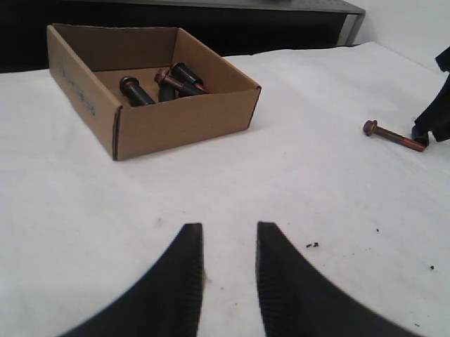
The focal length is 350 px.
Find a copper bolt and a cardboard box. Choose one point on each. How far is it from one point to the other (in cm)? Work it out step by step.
Copper bolt: pixel (370, 128), depth ≈ 40.9 cm
Cardboard box: pixel (89, 57), depth ≈ 37.1 cm
Difference in the image plane ≈ 32.3 cm
Depth difference = 40.9 - 37.1 = 3.8 cm
Distance = √(difference in the image plane² + depth difference²) = √(32.3² + 3.8²) = 32.5 cm
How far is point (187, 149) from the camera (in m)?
0.31
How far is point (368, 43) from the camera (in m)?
0.77
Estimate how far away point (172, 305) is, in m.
0.07
